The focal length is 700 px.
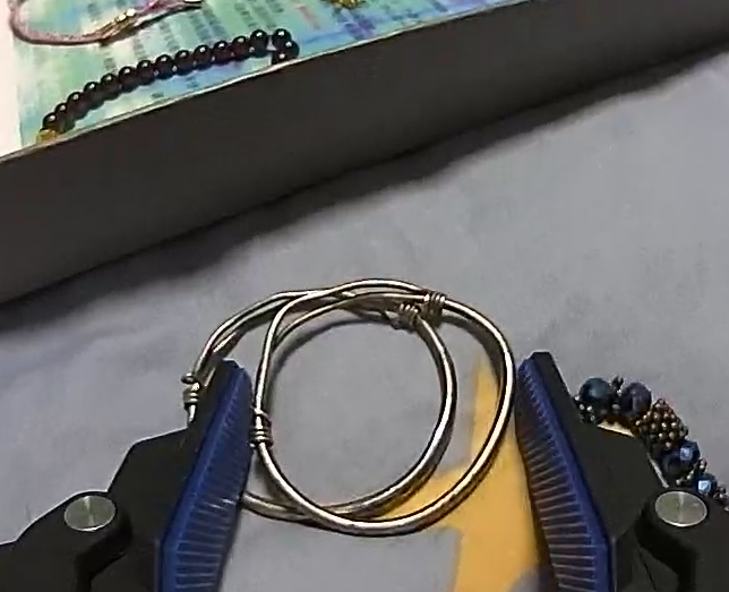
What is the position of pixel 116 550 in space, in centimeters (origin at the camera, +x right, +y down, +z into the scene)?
(-3.0, 3.1, 7.7)

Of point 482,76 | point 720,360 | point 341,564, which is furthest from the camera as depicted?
point 482,76

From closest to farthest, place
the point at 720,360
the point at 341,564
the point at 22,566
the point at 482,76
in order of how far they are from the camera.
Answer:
1. the point at 22,566
2. the point at 341,564
3. the point at 720,360
4. the point at 482,76

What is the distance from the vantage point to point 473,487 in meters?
0.111

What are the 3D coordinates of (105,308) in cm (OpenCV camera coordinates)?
(-5.2, 0.3, 13.3)

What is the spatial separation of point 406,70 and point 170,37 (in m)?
0.094

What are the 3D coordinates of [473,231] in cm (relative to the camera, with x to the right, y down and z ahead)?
(2.3, -1.3, 14.3)

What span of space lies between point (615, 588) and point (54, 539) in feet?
0.211

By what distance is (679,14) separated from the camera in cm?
16.4

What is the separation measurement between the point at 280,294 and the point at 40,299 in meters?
0.052

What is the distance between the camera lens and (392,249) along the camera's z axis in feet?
0.459

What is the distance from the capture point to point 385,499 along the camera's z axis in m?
0.109

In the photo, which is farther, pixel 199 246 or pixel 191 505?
pixel 199 246

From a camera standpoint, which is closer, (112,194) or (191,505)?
(191,505)

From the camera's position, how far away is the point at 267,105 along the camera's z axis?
0.422 ft

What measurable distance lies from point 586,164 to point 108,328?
11.0 cm

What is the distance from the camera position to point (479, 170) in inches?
6.02

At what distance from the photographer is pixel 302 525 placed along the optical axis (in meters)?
0.107

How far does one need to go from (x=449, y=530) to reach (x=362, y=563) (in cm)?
1.5

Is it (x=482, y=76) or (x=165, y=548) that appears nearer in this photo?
(x=165, y=548)

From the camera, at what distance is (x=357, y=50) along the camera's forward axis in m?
0.128

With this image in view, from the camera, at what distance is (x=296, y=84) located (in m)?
0.128
